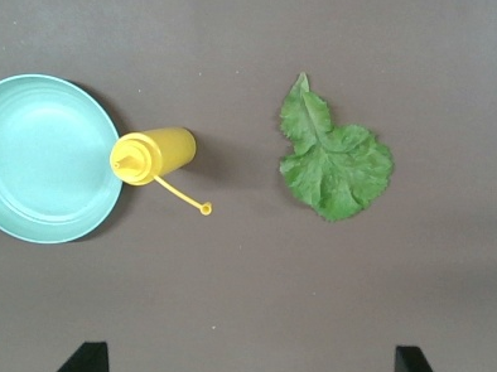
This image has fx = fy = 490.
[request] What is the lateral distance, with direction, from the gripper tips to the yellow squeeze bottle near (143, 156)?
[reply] Left by 0.114 m
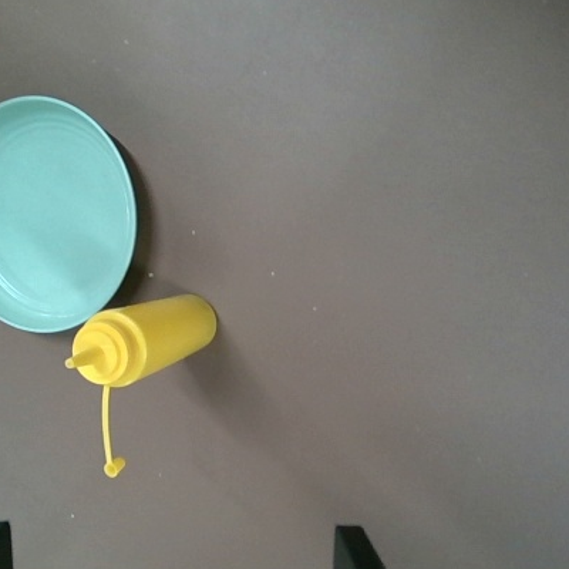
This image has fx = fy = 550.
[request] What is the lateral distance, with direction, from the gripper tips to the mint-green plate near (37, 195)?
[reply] Left by 0.143 m
